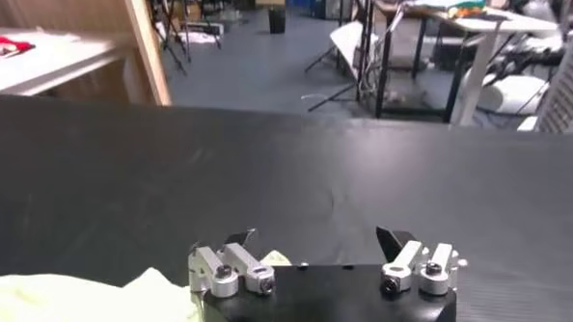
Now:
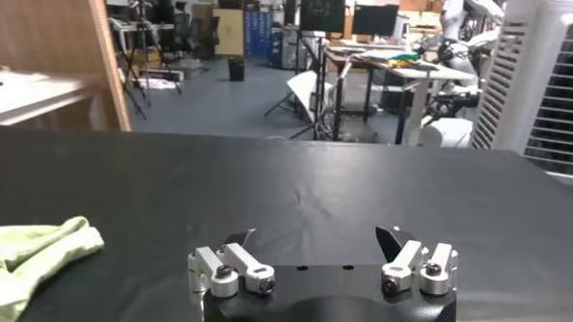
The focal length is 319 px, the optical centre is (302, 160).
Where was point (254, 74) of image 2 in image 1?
[295, 26]
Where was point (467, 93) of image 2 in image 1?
[547, 49]
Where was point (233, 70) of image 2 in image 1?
[274, 22]
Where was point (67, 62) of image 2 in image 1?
[100, 19]
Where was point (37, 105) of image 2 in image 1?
[66, 70]
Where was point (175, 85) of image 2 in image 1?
[214, 39]
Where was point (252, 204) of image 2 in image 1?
[276, 211]
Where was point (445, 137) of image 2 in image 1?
[508, 99]
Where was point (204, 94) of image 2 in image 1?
[244, 49]
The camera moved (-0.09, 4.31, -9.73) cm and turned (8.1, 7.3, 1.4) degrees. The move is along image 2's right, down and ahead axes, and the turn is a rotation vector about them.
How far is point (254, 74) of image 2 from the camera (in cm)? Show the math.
In image 1: (295, 26)
Lens distortion: small
With the camera's turn undone = (295, 26) rotated by (-8.1, -7.3, -1.4) degrees = (253, 76)
Parallax in y = 76 − 74 = 2 px, too small to triangulate
Depth by eye ≈ 571.6 cm
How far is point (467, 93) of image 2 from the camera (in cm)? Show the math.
In image 1: (547, 49)
Lens distortion: small
With the camera's turn undone = (547, 49) rotated by (-8.1, -7.3, -1.4) degrees = (479, 100)
Parallax in x = 479 − 467 = 12 px
Pixels from centre = 479 − 302 = 177 px
Depth = (focal length × move right − pixels from centre × move ahead) ÷ parallax = (319 × (-0.09) − 177 × (-9.73)) ÷ 12 = (-28.71 − (-1722.21)) ÷ 12 = 1693.5 ÷ 12 = 141.1 cm
